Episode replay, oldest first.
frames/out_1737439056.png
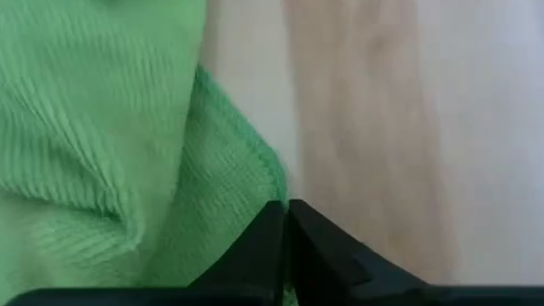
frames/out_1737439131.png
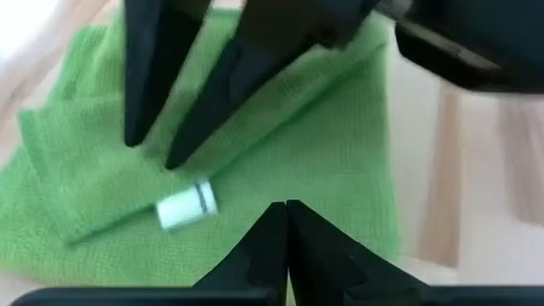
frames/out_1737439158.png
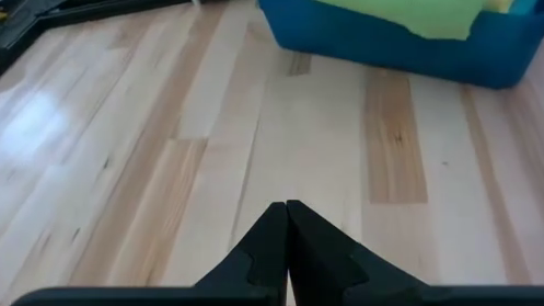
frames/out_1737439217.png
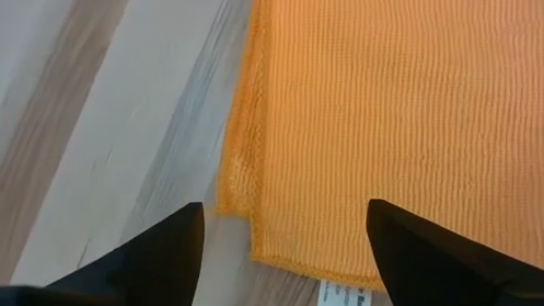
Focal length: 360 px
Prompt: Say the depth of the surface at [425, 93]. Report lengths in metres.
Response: 0.150

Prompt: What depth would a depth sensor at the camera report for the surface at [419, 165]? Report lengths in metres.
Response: 0.148

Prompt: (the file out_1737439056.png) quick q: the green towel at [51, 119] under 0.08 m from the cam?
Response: no

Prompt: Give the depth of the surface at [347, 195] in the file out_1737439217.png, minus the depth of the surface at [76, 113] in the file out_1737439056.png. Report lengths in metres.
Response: 0.050

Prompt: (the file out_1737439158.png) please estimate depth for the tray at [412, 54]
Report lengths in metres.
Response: 0.310

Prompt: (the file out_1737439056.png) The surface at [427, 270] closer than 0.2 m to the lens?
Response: yes

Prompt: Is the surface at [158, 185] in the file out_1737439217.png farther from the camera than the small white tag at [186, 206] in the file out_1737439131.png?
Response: yes

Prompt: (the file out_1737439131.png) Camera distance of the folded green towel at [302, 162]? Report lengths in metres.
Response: 0.152

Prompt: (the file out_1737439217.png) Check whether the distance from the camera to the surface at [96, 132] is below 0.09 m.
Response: no

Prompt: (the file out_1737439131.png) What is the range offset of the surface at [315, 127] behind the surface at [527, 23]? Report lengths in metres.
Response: 0.077

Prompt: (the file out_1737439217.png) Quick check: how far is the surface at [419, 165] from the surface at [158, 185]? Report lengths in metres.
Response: 0.113

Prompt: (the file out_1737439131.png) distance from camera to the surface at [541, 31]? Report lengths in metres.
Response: 0.083

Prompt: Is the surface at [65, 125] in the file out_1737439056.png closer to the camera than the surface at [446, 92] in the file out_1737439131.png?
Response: yes

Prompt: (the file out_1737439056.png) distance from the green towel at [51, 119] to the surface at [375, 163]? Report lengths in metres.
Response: 0.102

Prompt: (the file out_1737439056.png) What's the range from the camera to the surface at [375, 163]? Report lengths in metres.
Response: 0.121

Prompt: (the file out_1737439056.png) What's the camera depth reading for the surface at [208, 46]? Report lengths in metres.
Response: 0.127

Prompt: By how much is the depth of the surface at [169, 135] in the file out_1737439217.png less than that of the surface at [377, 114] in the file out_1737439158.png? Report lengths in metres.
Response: 0.146

